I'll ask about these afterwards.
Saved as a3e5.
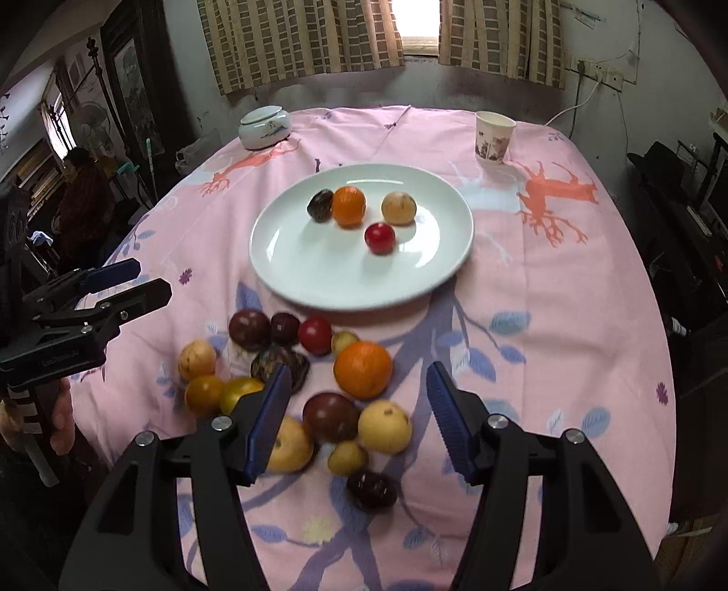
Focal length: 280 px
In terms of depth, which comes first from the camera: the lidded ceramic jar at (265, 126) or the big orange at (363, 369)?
The big orange
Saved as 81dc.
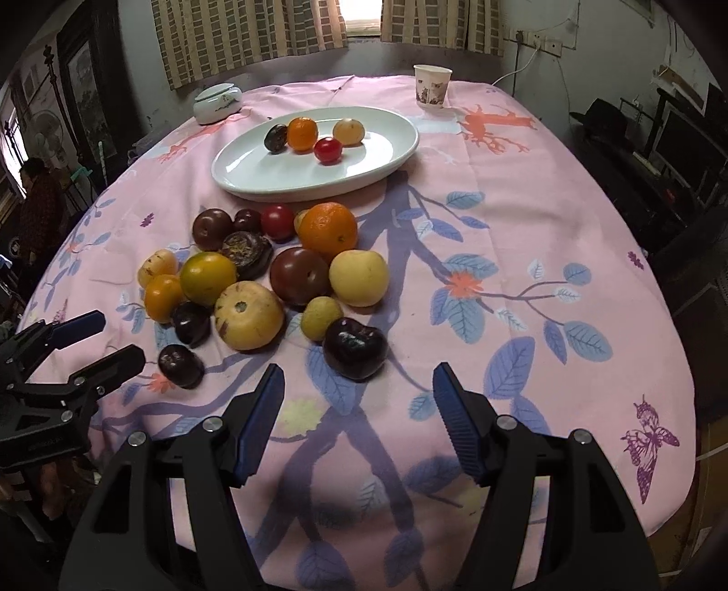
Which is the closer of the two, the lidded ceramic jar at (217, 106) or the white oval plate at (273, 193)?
The white oval plate
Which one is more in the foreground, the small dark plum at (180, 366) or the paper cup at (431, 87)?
The small dark plum
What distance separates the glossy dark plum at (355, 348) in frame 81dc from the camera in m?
About 0.145 metres
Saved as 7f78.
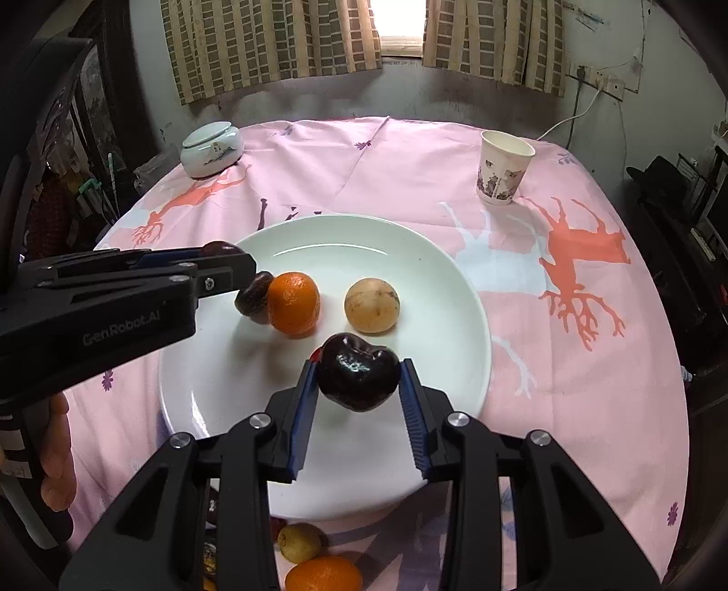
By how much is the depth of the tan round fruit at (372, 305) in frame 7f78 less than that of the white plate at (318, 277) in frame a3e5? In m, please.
0.095 metres
